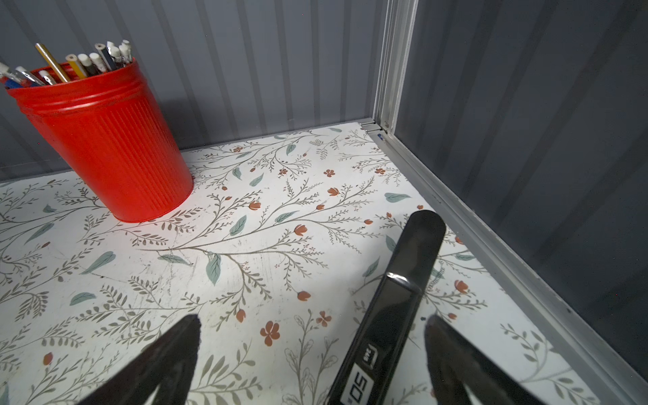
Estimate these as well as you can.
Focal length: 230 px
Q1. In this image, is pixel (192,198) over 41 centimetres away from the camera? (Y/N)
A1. N

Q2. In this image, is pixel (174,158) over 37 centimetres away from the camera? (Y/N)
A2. N

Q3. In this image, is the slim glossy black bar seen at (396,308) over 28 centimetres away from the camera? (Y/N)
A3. N

